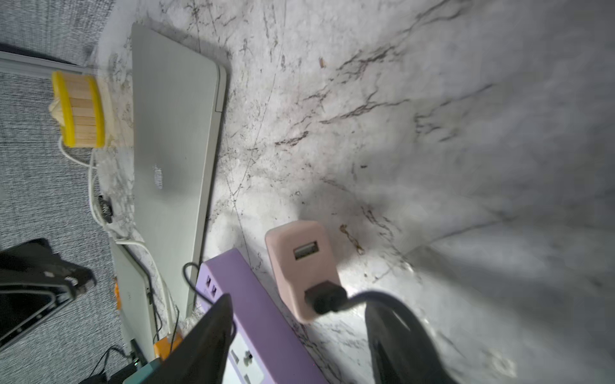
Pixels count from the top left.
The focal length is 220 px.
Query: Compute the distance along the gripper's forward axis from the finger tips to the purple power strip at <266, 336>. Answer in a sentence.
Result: Ignoring sideways offset, the purple power strip at <266, 336> is ahead of the fingertips along the approach axis by 3.2 cm.
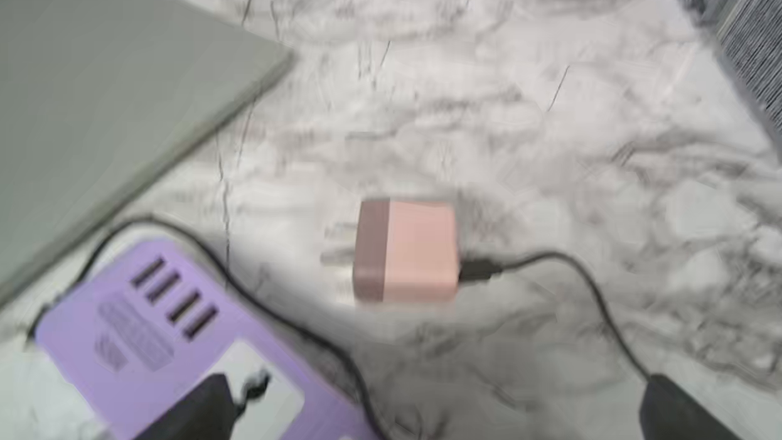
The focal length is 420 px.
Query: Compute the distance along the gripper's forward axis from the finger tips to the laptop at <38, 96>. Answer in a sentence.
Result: Ignoring sideways offset, the laptop at <38, 96> is ahead of the fingertips along the approach axis by 16.9 cm.
